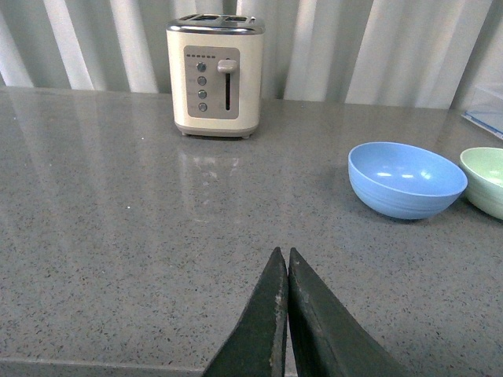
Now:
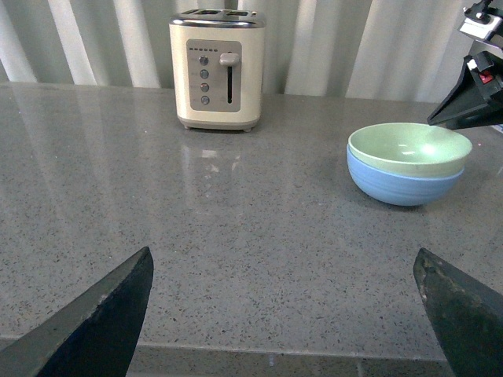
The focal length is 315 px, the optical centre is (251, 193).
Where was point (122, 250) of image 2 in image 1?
[116, 264]
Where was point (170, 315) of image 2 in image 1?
[164, 335]
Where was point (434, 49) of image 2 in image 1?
[434, 54]
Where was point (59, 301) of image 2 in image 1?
[49, 320]
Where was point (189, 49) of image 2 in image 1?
[187, 55]
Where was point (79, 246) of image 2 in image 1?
[72, 260]
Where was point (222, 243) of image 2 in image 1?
[219, 256]
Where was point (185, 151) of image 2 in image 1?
[182, 158]
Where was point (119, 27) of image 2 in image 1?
[116, 31]
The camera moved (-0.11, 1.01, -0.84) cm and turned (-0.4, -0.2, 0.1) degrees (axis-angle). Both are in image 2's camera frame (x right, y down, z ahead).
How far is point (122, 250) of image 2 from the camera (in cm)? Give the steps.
In image 1: (116, 264)
Lens distortion: small
Corrected for the turn = (116, 264) rotated by (0.4, 0.2, -0.1) degrees = (118, 262)
Parallax in y = 262 - 250 = 12 px
Pixels from centre = 262 - 193 = 69 px
Depth = (focal length · move down - pixels from centre · move ahead) / parallax = (315 · 1.01 - 69 · (-0.84)) / 12 = (318.15 - (-57.96)) / 12 = 376.11 / 12 = 31.3 cm
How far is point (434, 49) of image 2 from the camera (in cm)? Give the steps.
In image 1: (434, 54)
Lens distortion: small
Corrected for the turn = (434, 54) rotated by (0.4, 0.2, -0.1) degrees = (436, 51)
Parallax in x = 436 - 434 = 2 px, too small to triangulate
Depth ≈ 72.1 cm
